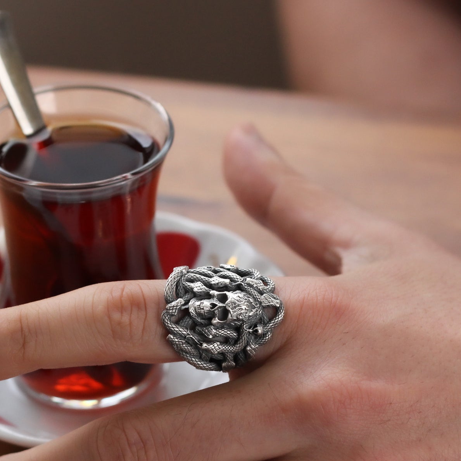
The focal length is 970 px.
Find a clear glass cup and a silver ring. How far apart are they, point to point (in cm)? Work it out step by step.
Clear glass cup: pixel (80, 229), depth ≈ 27.0 cm
Silver ring: pixel (219, 315), depth ≈ 24.0 cm
Difference in the image plane ≈ 4.4 cm
Depth difference = 27.0 − 24.0 = 3.0 cm
Distance = √(difference in the image plane² + depth difference²) = √(4.4² + 3.0²) = 5.3 cm
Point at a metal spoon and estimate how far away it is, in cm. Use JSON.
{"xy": [11, 73], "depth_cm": 28.0}
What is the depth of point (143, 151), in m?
0.287
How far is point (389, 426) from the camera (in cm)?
25.1
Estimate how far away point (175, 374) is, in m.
0.308
